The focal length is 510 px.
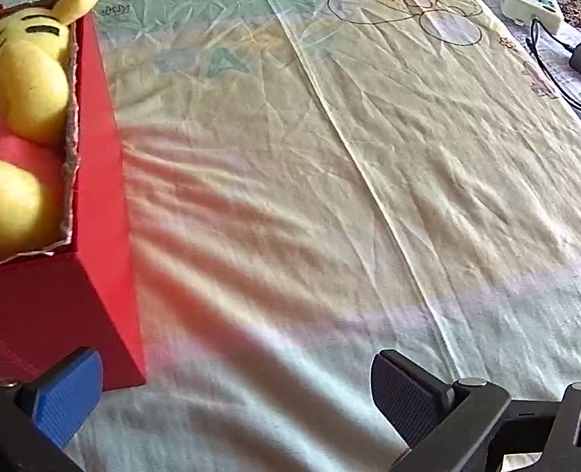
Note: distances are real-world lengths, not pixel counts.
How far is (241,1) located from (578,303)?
41.0 centimetres

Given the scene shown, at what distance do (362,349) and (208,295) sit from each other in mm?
94

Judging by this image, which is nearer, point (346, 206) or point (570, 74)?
point (346, 206)

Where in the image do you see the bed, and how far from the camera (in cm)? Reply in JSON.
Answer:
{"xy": [414, 195], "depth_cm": 34.9}

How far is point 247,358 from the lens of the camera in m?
0.28

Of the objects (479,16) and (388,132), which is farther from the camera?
(479,16)

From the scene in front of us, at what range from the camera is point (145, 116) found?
0.38 m

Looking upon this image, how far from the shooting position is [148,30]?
453 mm

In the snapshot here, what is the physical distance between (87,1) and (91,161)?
0.09 metres

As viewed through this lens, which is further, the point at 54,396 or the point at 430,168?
the point at 430,168

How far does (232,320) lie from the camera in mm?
289

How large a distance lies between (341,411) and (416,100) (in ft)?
0.85

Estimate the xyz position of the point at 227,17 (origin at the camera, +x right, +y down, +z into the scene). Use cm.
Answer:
(-5.7, -21.0, 46.6)

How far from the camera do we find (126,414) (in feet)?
0.83

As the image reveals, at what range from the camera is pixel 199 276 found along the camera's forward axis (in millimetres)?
305

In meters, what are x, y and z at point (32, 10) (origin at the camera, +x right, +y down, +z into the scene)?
(-0.132, -0.118, 0.228)

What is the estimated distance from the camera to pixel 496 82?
1.411ft

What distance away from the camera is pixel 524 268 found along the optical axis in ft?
1.04
